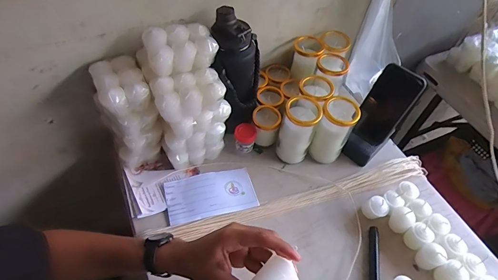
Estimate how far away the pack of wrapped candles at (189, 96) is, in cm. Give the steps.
Edge pixels: (170, 24), (210, 159)
Physical span ≈ 26.6 cm
Span in pixels = √((210 − 170)² + (159 − 24)²) = 141 px
Focal length ≈ 320 px
Depth = focal length × physical span / span in pixels = 320 × 26.6 / 141 = 60.4 cm
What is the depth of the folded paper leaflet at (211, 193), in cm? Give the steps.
Edge pixels: (166, 204), (252, 184)
Physical span ≈ 17.2 cm
Span in pixels = √((252 − 166)² + (204 − 184)²) = 88 px
Depth = focal length × physical span / span in pixels = 320 × 17.2 / 88 = 62.5 cm
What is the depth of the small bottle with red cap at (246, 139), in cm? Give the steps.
Edge pixels: (245, 122), (245, 153)
Physical span ≈ 6.3 cm
Span in pixels = 153 − 122 = 31 px
Depth = focal length × physical span / span in pixels = 320 × 6.3 / 31 = 65.0 cm
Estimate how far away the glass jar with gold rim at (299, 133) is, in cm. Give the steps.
Edge pixels: (310, 97), (282, 161)
Physical span ≈ 14.3 cm
Span in pixels = √((310 − 282)² + (161 − 97)²) = 70 px
Depth = focal length × physical span / span in pixels = 320 × 14.3 / 70 = 65.4 cm
